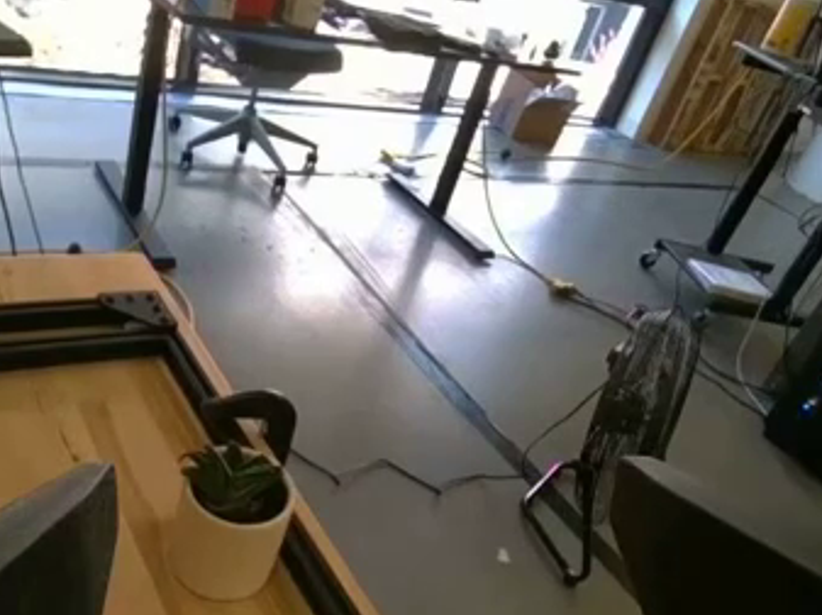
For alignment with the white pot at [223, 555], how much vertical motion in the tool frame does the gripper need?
Jog 9.7 inches down.
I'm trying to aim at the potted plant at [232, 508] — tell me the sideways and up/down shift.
Correction is 2.3 inches left and 8.6 inches down.
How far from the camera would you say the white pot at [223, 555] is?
Around 20.0 inches.
